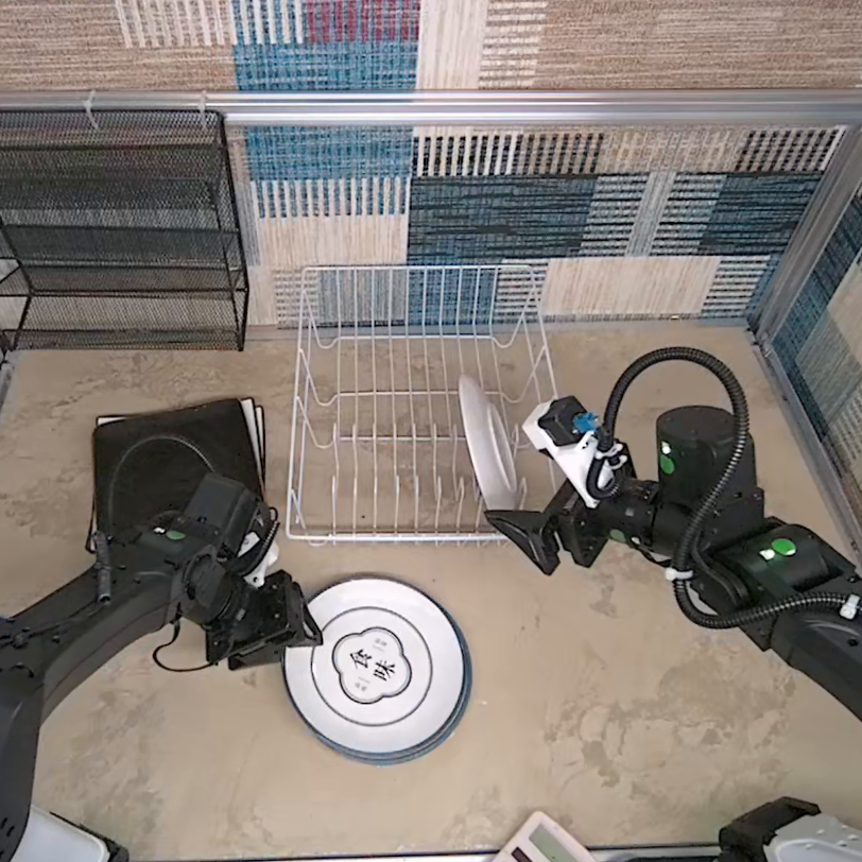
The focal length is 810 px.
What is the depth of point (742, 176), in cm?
107.6
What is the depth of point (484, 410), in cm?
93.6
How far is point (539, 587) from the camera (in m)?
0.959
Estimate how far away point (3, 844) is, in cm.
46.4
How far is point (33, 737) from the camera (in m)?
0.461
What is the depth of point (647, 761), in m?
0.839
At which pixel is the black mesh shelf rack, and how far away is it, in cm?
(47, 217), 110.7 cm
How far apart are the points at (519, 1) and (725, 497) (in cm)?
60.4
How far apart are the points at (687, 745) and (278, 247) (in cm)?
80.3
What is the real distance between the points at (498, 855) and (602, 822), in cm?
11.5
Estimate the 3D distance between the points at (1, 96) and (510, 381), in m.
0.735
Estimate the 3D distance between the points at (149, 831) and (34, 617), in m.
0.401
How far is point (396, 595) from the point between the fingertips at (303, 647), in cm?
12.3
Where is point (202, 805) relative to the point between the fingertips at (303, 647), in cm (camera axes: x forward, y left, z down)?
-5.0, 9.9, 14.5
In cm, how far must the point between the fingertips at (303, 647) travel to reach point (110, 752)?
22.8
